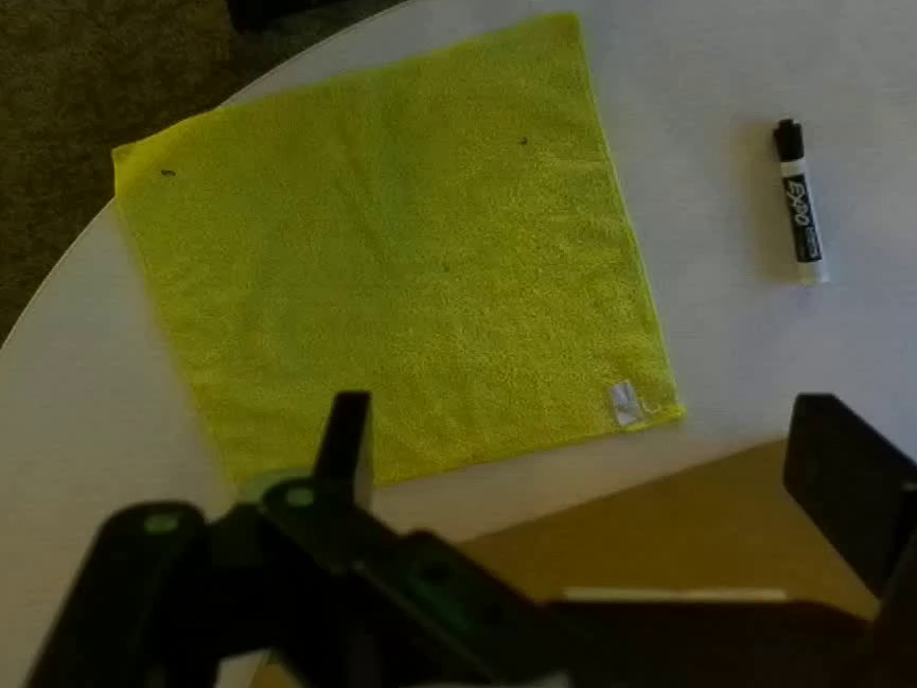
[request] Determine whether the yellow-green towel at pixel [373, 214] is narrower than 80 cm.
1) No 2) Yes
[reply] 2) Yes
